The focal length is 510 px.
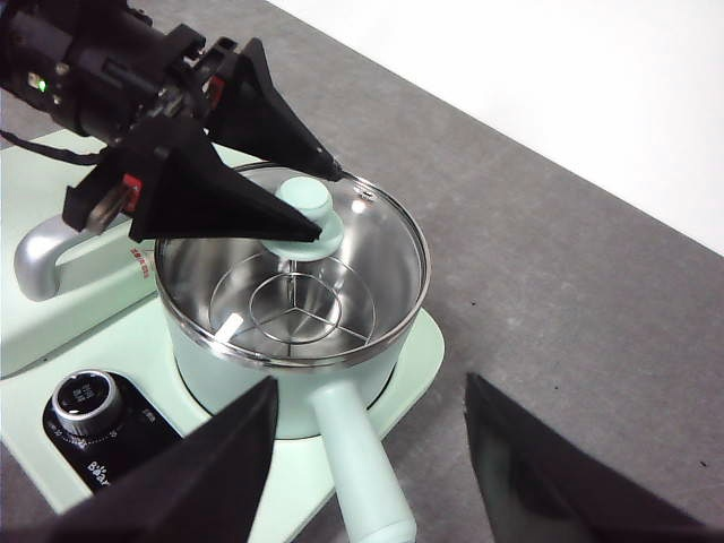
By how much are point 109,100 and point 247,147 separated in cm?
8.7

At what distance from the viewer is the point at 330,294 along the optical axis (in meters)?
0.35

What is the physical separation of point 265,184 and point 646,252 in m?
0.45

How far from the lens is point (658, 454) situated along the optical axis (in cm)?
41.0

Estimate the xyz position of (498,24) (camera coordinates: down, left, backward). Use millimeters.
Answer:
(-302, -156, -629)

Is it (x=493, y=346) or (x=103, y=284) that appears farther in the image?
(x=493, y=346)

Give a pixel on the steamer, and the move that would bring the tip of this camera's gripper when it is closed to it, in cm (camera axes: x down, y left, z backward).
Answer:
[296, 303], offset (-0.7, 5.1, -21.8)

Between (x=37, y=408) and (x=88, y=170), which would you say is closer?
(x=37, y=408)

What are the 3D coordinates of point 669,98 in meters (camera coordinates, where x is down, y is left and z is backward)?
(-0.185, -0.322, -0.554)

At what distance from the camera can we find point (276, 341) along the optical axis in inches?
12.36

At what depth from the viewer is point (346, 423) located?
0.850ft

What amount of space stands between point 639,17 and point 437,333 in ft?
1.35

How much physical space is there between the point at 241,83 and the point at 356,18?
555 mm

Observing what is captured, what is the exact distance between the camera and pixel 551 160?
0.67m

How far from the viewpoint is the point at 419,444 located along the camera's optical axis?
38.2cm

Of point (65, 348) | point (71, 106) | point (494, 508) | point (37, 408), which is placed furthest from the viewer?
point (65, 348)

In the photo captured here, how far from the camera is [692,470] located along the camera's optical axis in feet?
1.33

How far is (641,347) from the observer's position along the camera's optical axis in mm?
483
